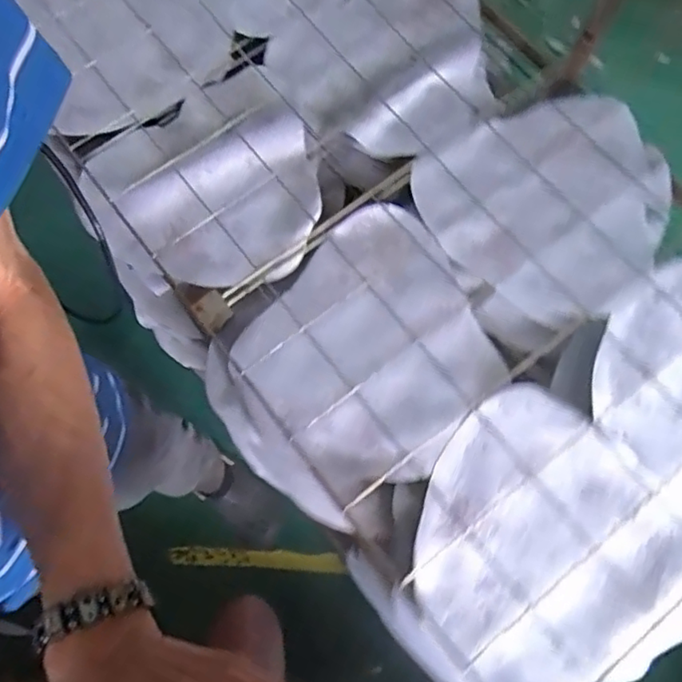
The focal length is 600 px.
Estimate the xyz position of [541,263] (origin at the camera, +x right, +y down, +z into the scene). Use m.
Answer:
(0.257, -0.099, 0.767)

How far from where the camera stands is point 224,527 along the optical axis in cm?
134.1

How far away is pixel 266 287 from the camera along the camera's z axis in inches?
29.81

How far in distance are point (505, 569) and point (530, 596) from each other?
3.7cm

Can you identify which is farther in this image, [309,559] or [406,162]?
[309,559]

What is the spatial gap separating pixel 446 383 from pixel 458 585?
22.4 cm

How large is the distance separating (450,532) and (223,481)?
0.773 metres

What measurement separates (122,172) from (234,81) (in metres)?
0.215

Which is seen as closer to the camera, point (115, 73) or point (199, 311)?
point (199, 311)

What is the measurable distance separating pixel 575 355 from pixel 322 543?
73.7 cm

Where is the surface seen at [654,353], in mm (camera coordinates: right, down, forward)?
(382, 15, 727)

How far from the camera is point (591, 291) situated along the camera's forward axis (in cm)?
74.9

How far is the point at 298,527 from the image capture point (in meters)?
1.299

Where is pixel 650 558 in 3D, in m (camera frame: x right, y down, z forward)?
(0.340, 0.239, 0.656)

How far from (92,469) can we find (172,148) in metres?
0.568

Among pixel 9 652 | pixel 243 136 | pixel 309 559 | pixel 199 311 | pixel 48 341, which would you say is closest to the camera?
pixel 48 341

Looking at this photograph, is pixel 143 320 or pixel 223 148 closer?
pixel 223 148

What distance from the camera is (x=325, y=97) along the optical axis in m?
0.845

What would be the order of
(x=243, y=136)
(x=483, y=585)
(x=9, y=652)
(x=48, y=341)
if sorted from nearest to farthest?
(x=48, y=341)
(x=483, y=585)
(x=243, y=136)
(x=9, y=652)

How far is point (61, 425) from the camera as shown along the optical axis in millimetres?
371

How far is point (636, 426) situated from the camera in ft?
2.297

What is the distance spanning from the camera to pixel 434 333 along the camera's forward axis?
736 millimetres

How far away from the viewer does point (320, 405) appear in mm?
708
